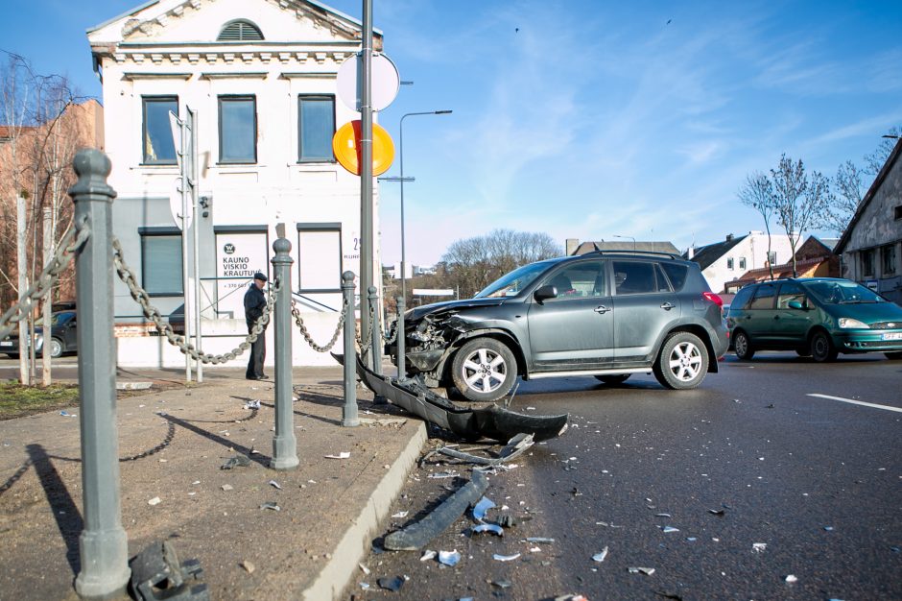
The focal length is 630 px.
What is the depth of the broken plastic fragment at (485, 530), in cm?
308.4
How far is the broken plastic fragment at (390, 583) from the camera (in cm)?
248.2
